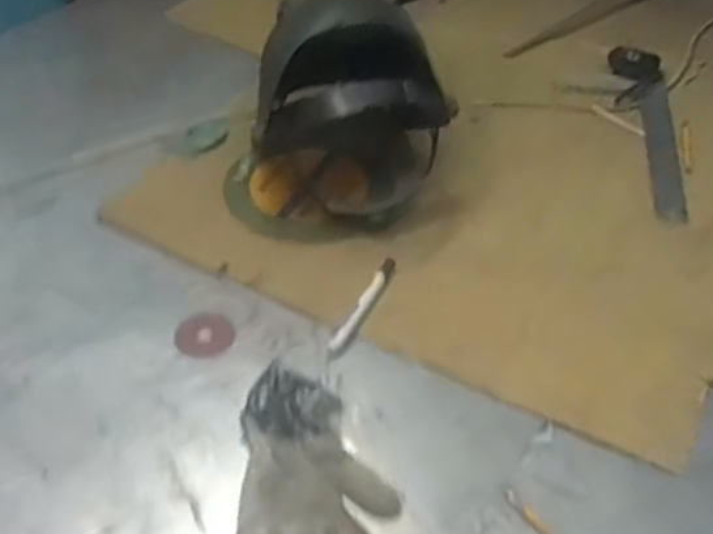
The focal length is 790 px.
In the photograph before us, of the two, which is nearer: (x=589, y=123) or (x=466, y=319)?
(x=466, y=319)

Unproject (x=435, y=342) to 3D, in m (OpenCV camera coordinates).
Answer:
(0.082, 0.079, 0.832)

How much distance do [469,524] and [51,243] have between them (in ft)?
1.869

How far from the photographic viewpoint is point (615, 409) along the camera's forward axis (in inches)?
29.90

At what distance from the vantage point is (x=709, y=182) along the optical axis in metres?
0.998

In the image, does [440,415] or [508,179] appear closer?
[440,415]

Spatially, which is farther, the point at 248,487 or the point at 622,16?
the point at 622,16

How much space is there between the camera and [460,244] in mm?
936

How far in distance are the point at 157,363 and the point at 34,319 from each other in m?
0.156

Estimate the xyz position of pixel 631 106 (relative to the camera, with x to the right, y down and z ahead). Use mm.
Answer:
(381, -222, 1131)

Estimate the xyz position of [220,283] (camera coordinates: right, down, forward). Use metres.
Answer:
(-0.151, 0.019, 0.874)

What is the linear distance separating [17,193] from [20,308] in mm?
202

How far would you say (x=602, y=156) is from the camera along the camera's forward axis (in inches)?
40.87

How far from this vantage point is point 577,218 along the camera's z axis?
928 millimetres

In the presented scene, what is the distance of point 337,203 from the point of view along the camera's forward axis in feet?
3.118

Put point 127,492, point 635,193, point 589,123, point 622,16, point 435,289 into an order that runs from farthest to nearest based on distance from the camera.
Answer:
point 622,16 > point 589,123 > point 635,193 > point 435,289 > point 127,492

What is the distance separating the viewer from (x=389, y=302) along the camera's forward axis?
865 millimetres

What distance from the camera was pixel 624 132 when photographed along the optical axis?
1.081 m

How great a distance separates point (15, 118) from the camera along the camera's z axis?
1108 millimetres

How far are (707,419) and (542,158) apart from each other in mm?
398

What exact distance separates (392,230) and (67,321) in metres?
0.376

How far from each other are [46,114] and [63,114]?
2.7cm

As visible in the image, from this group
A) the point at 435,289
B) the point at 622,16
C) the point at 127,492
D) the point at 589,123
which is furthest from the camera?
the point at 622,16
